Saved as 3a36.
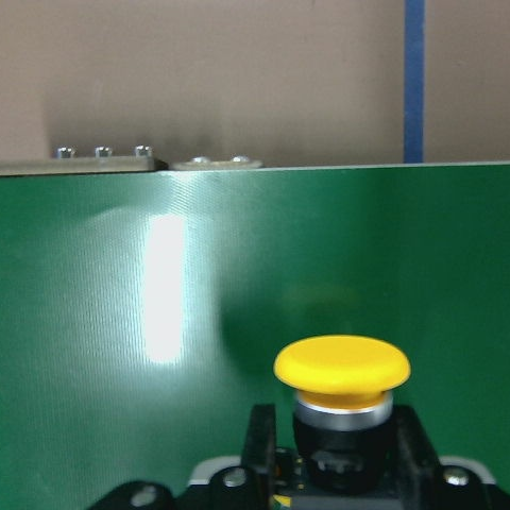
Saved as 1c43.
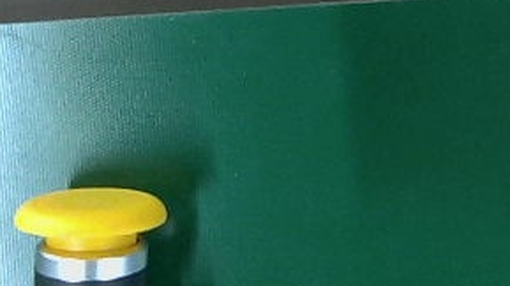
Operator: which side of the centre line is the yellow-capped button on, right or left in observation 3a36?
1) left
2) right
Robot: 2
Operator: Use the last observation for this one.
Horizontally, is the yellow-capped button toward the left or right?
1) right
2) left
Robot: 2
